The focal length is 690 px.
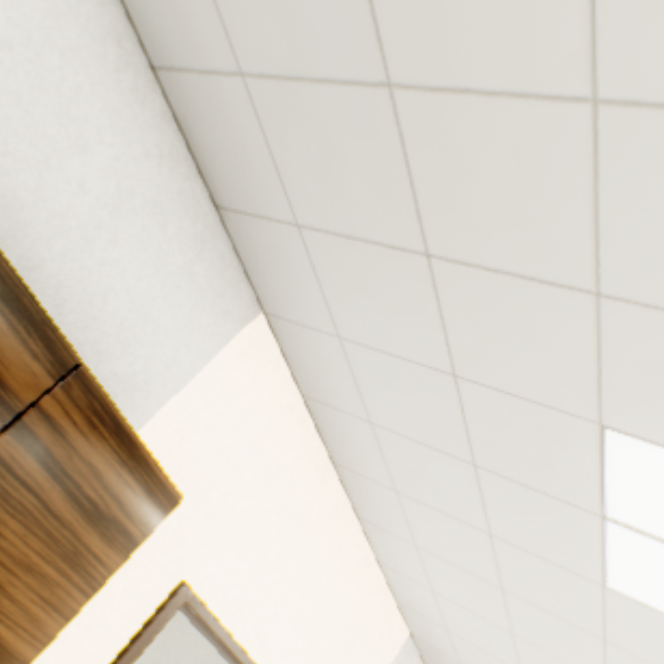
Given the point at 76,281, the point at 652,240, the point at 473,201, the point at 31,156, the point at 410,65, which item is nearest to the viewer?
the point at 652,240

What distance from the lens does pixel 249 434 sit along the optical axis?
2.93m

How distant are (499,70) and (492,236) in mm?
443

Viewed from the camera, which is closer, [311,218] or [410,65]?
[410,65]

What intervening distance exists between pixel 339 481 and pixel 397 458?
69 centimetres

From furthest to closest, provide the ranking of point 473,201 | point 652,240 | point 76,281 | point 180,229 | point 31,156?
1. point 180,229
2. point 76,281
3. point 31,156
4. point 473,201
5. point 652,240

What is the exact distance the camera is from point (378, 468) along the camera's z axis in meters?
3.15

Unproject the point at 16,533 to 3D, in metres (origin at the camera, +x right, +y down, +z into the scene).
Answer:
(-0.75, 0.49, 1.74)

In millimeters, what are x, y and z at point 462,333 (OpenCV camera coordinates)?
(407, 4, 2081)

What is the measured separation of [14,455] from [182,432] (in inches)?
38.8

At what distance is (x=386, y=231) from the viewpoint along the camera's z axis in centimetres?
199

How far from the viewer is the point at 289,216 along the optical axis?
7.35 ft

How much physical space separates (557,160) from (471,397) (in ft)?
3.33

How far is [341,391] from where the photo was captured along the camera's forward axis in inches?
112

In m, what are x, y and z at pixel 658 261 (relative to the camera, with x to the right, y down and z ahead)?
(0.73, -0.15, 1.47)

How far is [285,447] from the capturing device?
124 inches

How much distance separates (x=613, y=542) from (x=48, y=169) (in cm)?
217

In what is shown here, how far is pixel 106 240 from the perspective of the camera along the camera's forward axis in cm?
221

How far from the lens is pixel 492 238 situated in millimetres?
1739

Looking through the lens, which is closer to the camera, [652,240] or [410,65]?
[652,240]

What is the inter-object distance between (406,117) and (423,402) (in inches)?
45.4

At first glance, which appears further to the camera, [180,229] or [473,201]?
[180,229]

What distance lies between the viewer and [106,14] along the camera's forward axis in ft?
6.67
